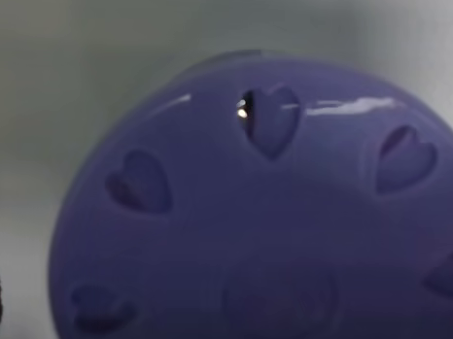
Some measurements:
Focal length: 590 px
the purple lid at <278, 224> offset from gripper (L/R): 0.4 cm right.
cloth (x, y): No cloth visible.
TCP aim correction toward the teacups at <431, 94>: Not in view.
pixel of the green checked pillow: No green checked pillow visible.
